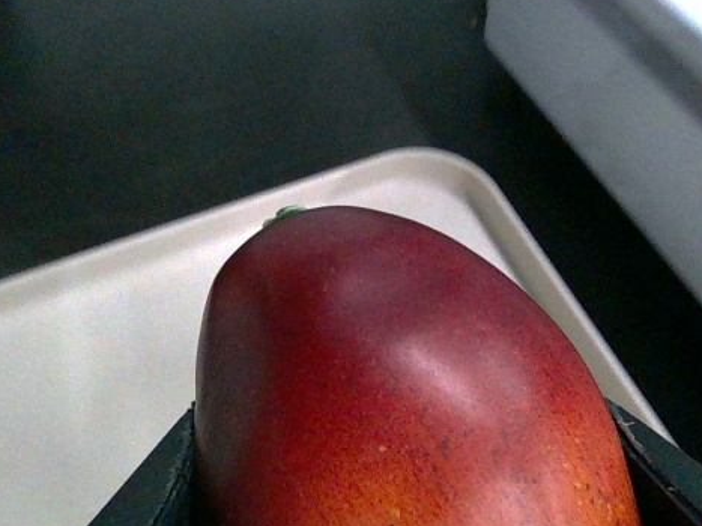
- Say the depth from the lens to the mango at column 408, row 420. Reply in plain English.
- From the lens, the mango at column 408, row 420 is about 2.7 inches away.
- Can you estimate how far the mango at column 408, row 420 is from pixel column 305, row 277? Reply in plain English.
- The Euclidean distance from pixel column 305, row 277 to the mango at column 408, row 420 measures 1.0 inches.
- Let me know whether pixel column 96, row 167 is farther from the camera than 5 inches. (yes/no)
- yes
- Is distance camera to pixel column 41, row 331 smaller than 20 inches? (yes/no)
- yes
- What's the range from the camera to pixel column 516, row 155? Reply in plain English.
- Seen from the camera, pixel column 516, row 155 lies at a depth of 9.8 inches.
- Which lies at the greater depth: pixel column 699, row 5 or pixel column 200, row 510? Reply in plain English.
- Comparing how far pixel column 699, row 5 and pixel column 200, row 510 are from the camera, the farther is pixel column 699, row 5.
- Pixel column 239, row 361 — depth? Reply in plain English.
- By my estimate, pixel column 239, row 361 is 3.2 inches from the camera.
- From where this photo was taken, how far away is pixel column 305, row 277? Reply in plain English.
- Looking through the camera, pixel column 305, row 277 is about 3.2 inches away.
